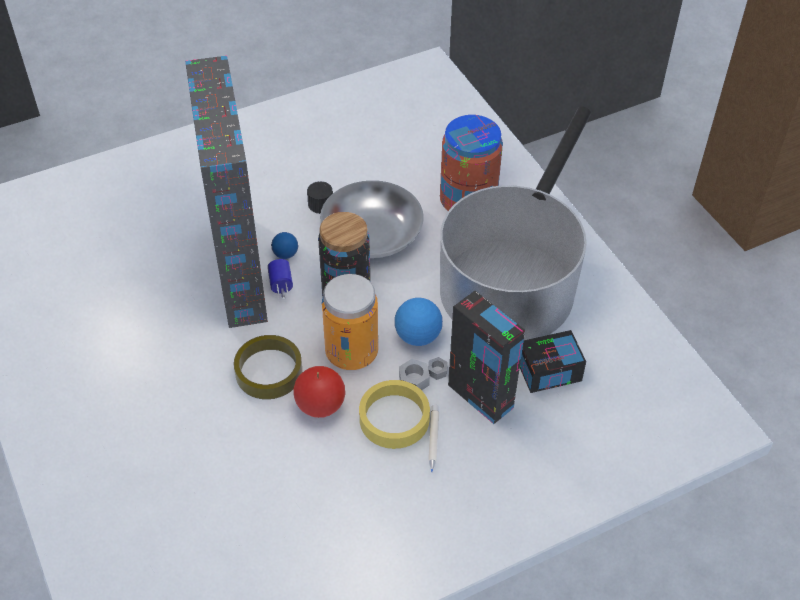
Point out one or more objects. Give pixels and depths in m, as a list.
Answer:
- pot [517,247]: 1.691 m
- jar [343,247]: 1.497 m

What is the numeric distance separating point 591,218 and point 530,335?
1443 mm

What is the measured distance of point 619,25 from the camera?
9.718ft

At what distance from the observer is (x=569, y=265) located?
163.9cm

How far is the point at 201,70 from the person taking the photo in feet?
4.835

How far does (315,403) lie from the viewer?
1456mm

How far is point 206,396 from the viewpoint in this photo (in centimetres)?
151.9

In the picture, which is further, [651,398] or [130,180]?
[130,180]

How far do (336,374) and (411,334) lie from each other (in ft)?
0.405

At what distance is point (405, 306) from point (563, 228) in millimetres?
263

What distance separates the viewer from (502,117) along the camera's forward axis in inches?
119.01

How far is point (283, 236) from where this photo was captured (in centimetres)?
165.3

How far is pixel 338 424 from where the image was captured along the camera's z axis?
1.492 m

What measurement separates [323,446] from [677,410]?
1.548 ft

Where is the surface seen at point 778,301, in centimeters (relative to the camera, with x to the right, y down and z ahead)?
(92.6, 0.4, 277.5)

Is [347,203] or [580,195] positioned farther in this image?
[580,195]

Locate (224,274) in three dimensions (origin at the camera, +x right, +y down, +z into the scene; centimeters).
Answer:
(-23.3, -3.4, 150.7)
